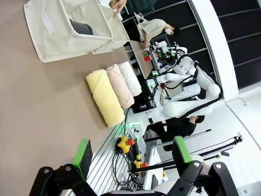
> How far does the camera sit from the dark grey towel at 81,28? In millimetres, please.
About 455 mm.
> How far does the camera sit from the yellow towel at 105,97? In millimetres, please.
About 520 mm.
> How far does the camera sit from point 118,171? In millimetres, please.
About 765 mm.
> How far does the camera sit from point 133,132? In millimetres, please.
About 1044 mm.
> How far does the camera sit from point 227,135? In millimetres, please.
About 2609 mm.
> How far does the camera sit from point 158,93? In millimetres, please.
About 2404 mm.
